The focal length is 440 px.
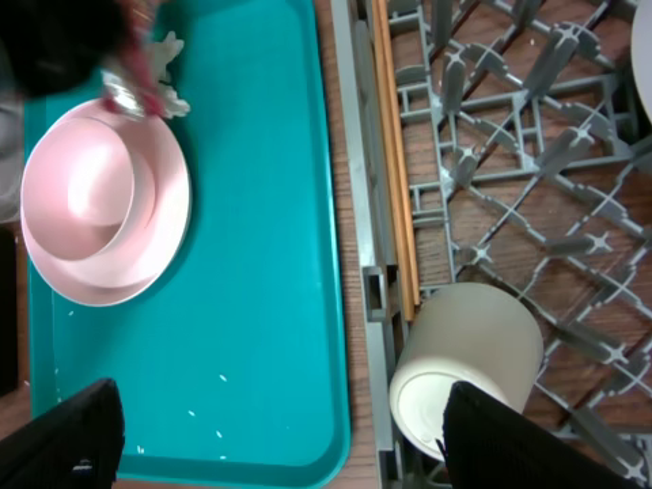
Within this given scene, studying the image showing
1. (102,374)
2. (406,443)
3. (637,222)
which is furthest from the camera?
(102,374)

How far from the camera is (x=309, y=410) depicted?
0.340 meters

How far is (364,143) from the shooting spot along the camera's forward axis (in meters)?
0.244

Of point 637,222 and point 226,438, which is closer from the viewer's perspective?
point 637,222

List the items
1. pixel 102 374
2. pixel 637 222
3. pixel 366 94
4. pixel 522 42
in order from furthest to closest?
pixel 102 374 → pixel 522 42 → pixel 637 222 → pixel 366 94

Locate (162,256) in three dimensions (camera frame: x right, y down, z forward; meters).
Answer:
(-0.137, 0.010, 0.357)

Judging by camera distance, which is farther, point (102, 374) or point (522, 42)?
point (102, 374)

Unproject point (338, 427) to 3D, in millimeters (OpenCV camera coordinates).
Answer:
(9, 137, 333)

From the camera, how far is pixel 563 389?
29.9 cm

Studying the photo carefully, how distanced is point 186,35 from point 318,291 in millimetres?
254

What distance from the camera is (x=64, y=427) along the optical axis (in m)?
0.068

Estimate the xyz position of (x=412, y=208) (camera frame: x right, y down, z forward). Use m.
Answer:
(0.061, -0.026, 0.323)

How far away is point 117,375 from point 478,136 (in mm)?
357

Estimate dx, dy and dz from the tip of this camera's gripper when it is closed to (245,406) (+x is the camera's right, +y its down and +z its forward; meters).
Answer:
(-0.056, 0.097, 0.257)

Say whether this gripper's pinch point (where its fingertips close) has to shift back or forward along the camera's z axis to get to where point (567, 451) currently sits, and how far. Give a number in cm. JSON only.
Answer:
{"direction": "back", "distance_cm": 2.6}

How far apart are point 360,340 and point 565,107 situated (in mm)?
206

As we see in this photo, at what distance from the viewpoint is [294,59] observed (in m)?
0.356

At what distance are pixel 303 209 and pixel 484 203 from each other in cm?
13.1

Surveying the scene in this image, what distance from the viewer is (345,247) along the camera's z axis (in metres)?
0.340

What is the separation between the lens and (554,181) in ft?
0.986

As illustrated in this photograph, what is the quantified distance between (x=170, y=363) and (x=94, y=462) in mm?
310

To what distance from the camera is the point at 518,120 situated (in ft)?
0.993

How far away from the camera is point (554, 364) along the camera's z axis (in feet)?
0.990

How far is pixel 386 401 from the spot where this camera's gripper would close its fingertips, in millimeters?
149

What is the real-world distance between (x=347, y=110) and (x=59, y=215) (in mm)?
290

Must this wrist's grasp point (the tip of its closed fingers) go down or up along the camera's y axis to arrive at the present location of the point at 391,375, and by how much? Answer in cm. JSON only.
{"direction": "down", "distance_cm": 3.6}
